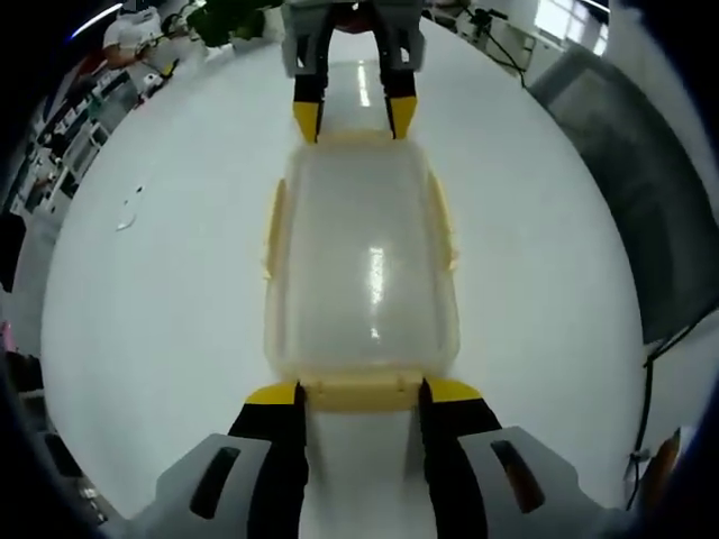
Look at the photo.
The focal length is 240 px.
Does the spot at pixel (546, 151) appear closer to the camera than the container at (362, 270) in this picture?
No.
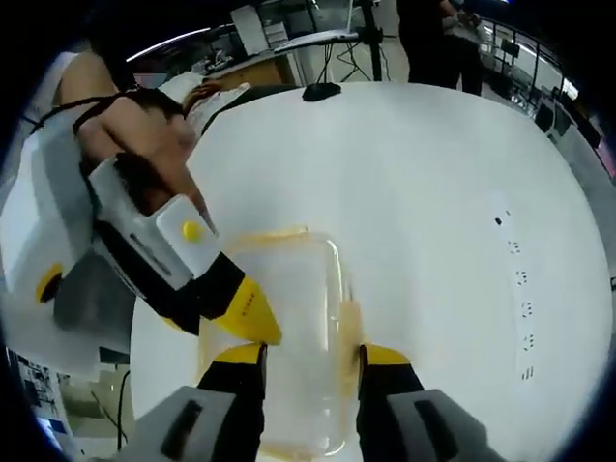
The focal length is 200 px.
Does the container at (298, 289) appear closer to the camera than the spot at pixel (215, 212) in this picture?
Yes.
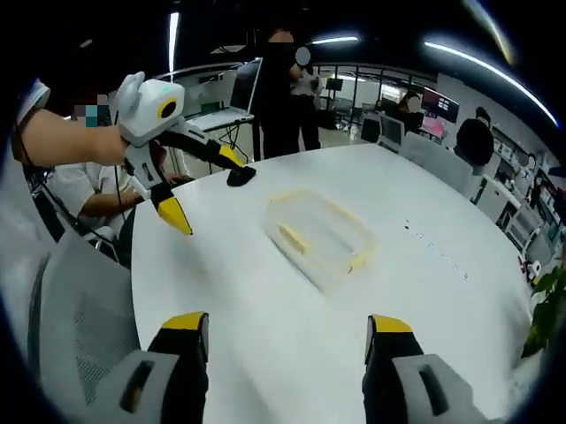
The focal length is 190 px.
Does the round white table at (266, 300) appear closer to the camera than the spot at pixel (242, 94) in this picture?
Yes.
